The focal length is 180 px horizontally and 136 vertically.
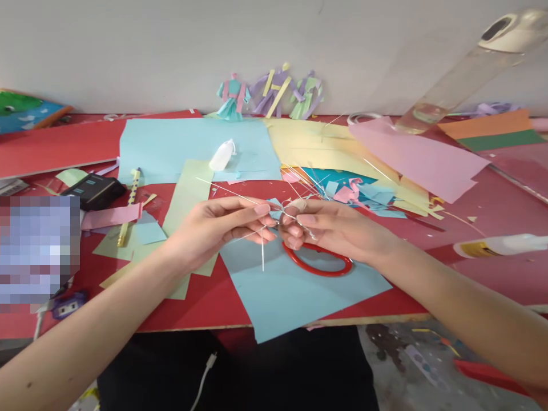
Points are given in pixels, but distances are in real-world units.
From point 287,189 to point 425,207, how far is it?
9.12 inches

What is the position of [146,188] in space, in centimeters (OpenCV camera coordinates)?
(-21.8, -3.9, 27.9)

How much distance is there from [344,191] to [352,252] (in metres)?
0.16

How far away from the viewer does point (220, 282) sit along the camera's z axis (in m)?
0.22

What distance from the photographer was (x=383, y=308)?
0.25 m

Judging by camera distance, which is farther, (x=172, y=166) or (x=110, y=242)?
(x=172, y=166)

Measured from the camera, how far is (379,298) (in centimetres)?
25.1

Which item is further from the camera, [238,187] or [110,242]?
[238,187]

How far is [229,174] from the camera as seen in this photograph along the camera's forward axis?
1.076 ft

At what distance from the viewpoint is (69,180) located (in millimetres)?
256

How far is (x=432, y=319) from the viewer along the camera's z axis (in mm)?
258

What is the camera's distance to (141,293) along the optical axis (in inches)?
5.94

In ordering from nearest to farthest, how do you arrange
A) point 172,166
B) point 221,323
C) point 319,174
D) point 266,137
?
point 221,323, point 172,166, point 319,174, point 266,137

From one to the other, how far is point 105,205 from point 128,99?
37.2 centimetres

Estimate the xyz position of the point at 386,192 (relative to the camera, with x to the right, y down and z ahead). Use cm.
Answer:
(19.0, -3.1, 37.1)

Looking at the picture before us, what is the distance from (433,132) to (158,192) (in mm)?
654

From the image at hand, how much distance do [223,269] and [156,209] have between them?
16.1 centimetres

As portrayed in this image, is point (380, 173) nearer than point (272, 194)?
No

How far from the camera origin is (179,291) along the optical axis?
0.20m

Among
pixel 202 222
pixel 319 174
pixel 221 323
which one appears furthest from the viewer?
pixel 319 174

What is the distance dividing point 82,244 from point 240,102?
461 millimetres

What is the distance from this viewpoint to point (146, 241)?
227 millimetres

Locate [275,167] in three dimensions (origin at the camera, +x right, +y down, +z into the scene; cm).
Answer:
(0.0, -9.7, 35.9)
